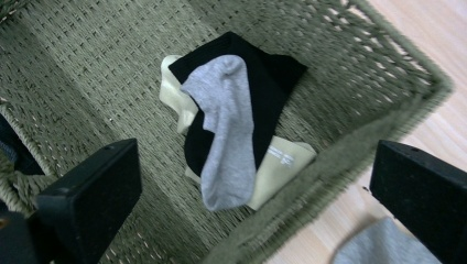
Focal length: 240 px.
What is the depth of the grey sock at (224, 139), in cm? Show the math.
Physical size ≈ 13.6 cm
Opposite edges: (210, 61), (237, 206)
Apparent size = √((237 - 210)² + (206 - 61)²) = 147 px
Depth = focal length · physical size / apparent size = 240 · 13.6 / 147 = 22.2 cm
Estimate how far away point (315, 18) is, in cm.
19.6
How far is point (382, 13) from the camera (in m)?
0.28
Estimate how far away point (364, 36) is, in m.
0.17
